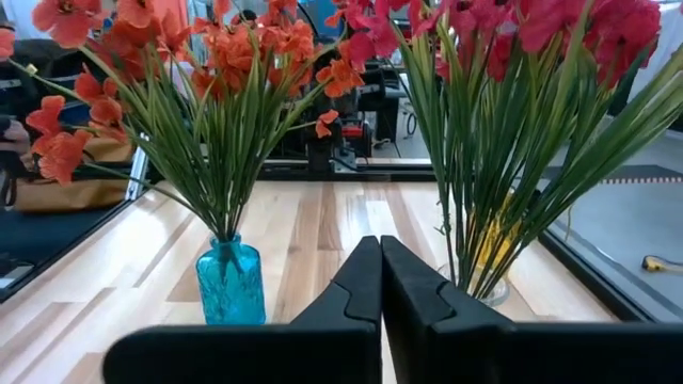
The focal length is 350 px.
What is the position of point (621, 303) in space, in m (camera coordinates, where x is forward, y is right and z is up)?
(0.395, 0.314, -0.124)

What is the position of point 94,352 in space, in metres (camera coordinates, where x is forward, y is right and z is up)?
(0.341, -0.252, -0.156)

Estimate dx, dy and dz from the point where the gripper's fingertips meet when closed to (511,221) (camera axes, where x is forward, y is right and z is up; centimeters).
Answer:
(12.5, 10.0, 0.1)

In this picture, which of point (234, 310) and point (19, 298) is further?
point (19, 298)

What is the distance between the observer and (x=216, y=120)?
289mm

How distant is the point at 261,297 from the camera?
1.227 feet

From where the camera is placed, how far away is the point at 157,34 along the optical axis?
9.65 inches

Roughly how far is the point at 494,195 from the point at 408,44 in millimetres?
118

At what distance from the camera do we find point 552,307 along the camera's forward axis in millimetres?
408

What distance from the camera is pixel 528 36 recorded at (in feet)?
0.673

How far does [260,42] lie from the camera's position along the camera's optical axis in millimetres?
272

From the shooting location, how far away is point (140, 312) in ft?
1.286

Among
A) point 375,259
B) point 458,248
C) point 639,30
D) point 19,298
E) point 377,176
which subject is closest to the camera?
point 375,259

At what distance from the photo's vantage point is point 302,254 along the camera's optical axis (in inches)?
19.83

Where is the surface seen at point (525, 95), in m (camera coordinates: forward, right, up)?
(0.222, 0.114, 0.064)

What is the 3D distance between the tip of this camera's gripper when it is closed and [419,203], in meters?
0.567

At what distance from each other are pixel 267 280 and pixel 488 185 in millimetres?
314

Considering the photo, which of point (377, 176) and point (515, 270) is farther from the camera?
point (377, 176)

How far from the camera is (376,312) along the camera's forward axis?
6.2 cm

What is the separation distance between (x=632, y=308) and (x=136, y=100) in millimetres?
537

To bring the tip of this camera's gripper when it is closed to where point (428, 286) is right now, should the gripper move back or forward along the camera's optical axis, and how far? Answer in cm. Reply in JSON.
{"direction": "back", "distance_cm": 3.7}

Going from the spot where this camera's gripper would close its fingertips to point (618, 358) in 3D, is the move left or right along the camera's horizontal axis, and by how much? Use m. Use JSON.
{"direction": "right", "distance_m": 0.018}

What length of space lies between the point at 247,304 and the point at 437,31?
30.1cm

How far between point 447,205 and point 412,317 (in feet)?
0.616

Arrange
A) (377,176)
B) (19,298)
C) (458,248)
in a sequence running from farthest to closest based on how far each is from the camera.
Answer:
(377,176) → (19,298) → (458,248)

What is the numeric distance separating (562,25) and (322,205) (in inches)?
19.66
